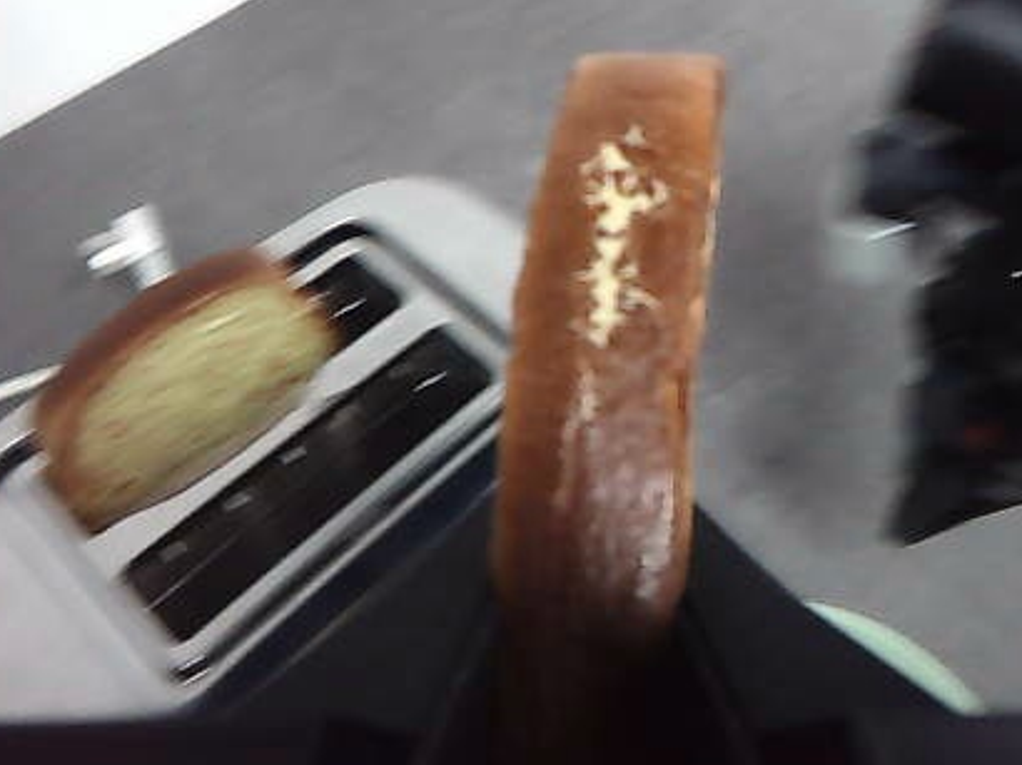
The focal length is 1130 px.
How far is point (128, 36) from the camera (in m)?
0.79
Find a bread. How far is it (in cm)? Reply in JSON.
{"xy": [198, 367], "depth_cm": 39.8}
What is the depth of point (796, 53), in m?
0.80
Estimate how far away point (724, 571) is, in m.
0.10
